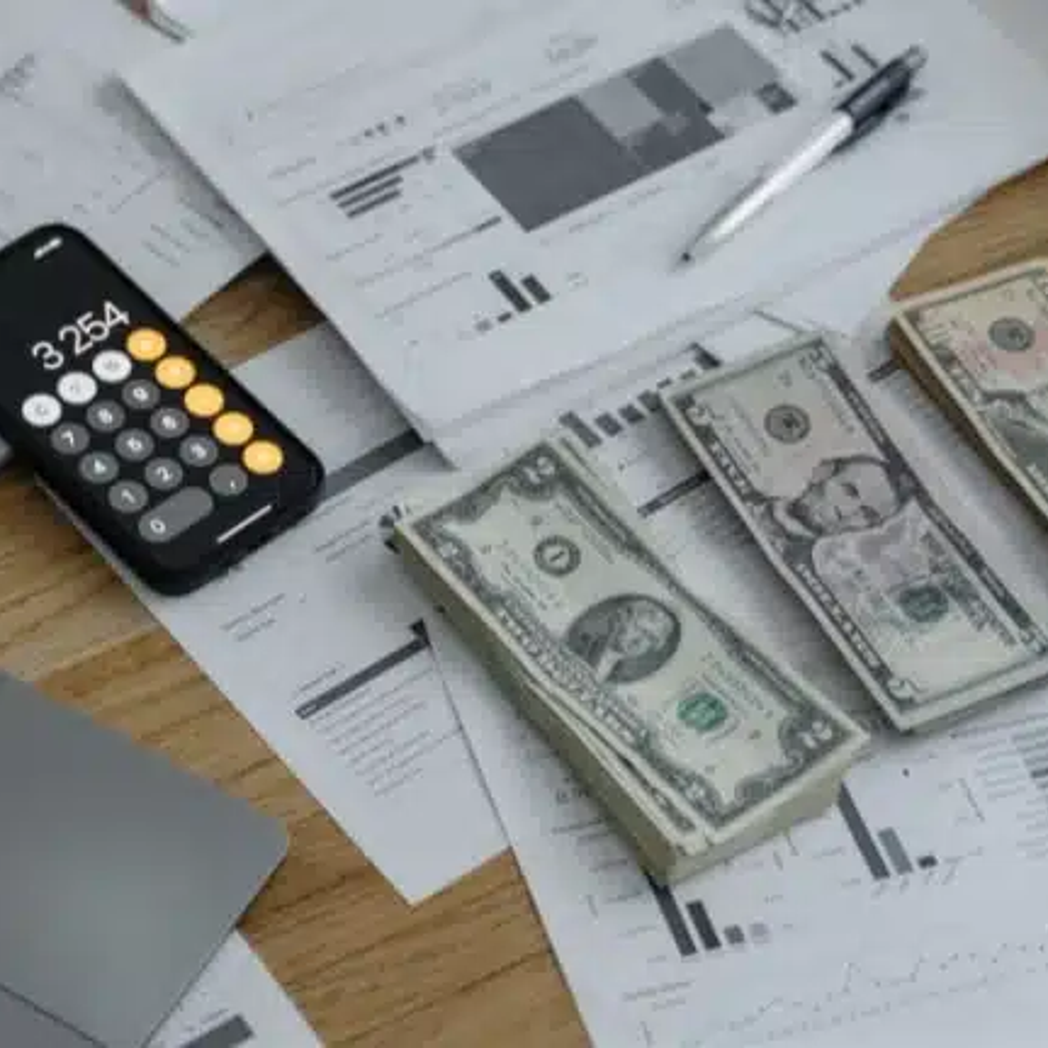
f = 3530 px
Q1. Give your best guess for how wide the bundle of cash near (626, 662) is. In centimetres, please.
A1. 6.5 cm

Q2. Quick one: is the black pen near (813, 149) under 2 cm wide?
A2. yes

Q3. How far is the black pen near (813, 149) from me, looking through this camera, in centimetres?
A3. 122.7 cm

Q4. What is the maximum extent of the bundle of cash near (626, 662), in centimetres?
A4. 14.6 cm

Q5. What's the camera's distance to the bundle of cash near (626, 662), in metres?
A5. 1.107 m

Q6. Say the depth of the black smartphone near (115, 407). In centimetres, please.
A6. 116.8 cm

